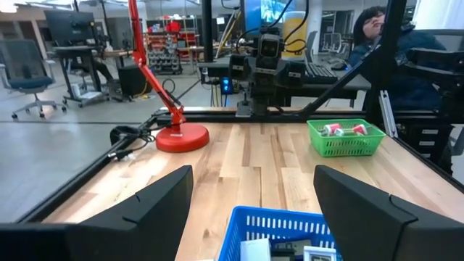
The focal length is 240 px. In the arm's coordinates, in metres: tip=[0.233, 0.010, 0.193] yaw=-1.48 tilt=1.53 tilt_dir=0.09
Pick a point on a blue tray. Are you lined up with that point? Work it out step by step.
Blue tray: at (257, 223)
Spot straight below the gripper: below the picture
Error right in the picture ≈ 0.013 m
Error up in the picture ≈ 0.152 m
Picture right, in the arm's axes = (cos(yaw), sin(yaw)) = (cos(-1.48), sin(-1.48)) = (0.091, -0.996)
Picture up, in the arm's axes = (-sin(yaw), cos(yaw)) = (0.996, 0.091)
Move = error right · picture right + error up · picture up = 0.013 · (0.091, -0.996) + 0.152 · (0.996, 0.091) = (0.153, 0.001) m
Target = tip + move = (0.233, 0.010) + (0.153, 0.001) = (0.386, 0.011) m
Length of the move = √(0.153² + 0.001²) = 0.153 m
Lined up (within 0.02 m)? 0.153 ≥ 0.02, so no
